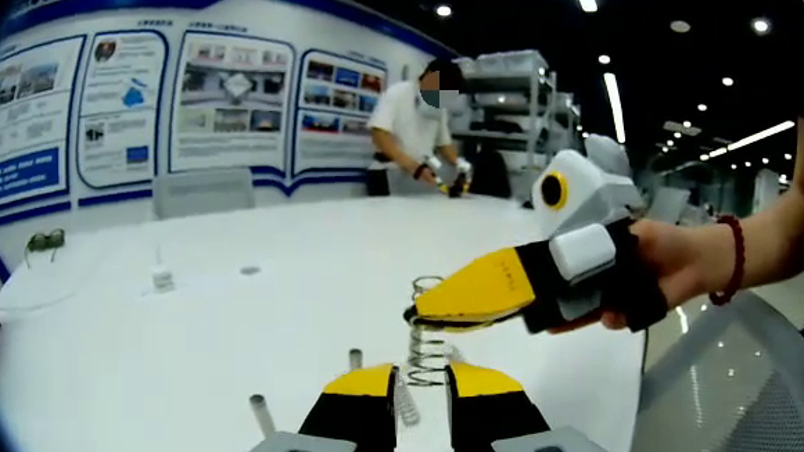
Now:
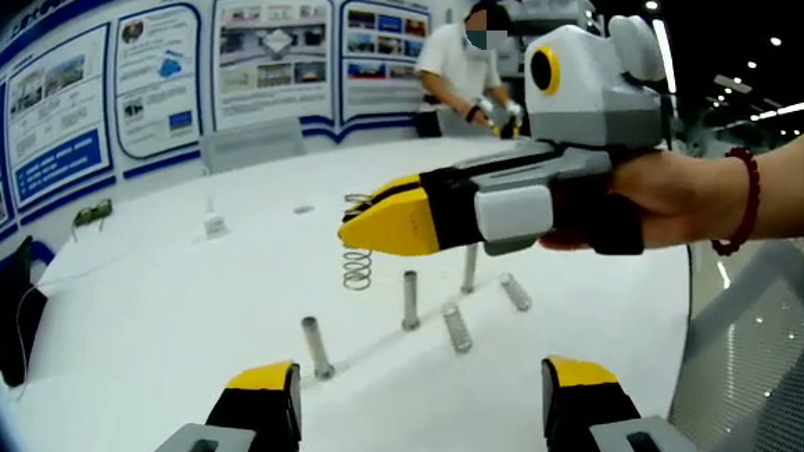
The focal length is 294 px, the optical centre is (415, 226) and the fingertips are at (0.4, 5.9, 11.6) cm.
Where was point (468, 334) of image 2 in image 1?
[415, 407]
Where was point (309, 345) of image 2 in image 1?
[259, 423]
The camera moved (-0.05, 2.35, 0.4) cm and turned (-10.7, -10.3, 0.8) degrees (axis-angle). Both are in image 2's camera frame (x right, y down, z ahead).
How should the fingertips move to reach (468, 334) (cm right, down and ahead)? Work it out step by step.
Match in image 1: (415, 407)
Lens distortion: too large to triangulate
Depth ≈ 24.7 cm
Right of the camera ≈ 4.8 cm
Down from the camera ≈ 9.6 cm
Offset = (right, down, depth) - fingertips = (4.8, 9.6, 24.7) - (0.4, 5.9, 11.6) = (4.4, 3.7, 13.1) cm
Would closing now pinch that exact spot? no
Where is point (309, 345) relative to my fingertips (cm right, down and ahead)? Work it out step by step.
Match in image 1: (259, 423)
Lens distortion: too large to triangulate
Depth ≈ 18.5 cm
Right of the camera ≈ -7.4 cm
Down from the camera ≈ 8.4 cm
Offset = (right, down, depth) - fingertips = (-7.4, 8.4, 18.5) - (0.4, 5.9, 11.6) = (-7.8, 2.5, 6.9) cm
Would closing now pinch that exact spot? no
